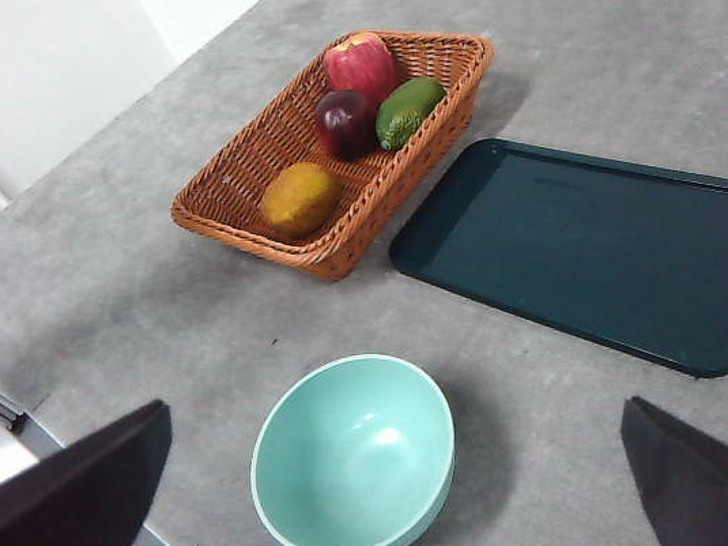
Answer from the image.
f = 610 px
the wicker basket near (242, 203) range from camera (centimeters): 58.6
the empty mint bowl near (353, 458) observed depth (centimeters): 38.8
the yellowish fruit near (300, 198) behind the point at (568, 319) (depth) (centimeters): 10.3
the point at (519, 157) distance from lens (centimeters): 52.9
the point at (670, 11) depth value (centimeters): 60.1
range to the point at (132, 320) (centimeters): 55.9
the point at (221, 524) vs the point at (487, 27) nearer: point at (221, 524)
the point at (315, 503) camera depth (centimeters): 36.5
